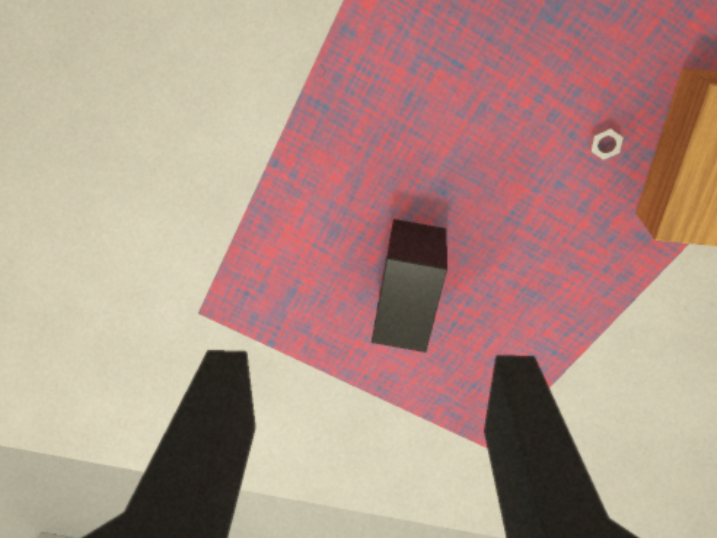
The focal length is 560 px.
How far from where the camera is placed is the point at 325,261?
31.1cm

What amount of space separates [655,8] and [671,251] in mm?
121

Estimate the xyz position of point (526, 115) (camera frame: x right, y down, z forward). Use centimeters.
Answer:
(7.8, -7.1, 25.5)

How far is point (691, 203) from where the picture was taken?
236 millimetres

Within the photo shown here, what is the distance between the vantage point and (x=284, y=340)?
0.343 metres

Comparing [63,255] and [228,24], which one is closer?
[228,24]

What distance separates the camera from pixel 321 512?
1.539m

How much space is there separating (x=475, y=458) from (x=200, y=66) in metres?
0.292

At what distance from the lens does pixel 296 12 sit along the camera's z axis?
245 millimetres

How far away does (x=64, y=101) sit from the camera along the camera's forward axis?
0.281 meters

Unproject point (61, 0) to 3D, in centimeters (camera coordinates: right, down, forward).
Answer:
(-13.4, -12.2, 25.6)

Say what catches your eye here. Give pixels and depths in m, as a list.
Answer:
- nut [611,147]: 0.254 m
- block [411,286]: 0.263 m

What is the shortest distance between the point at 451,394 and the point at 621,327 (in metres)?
0.108

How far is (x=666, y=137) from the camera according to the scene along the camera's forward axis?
0.244 metres

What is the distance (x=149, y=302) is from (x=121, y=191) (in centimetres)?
7.2

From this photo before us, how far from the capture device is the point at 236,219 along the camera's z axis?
0.998ft
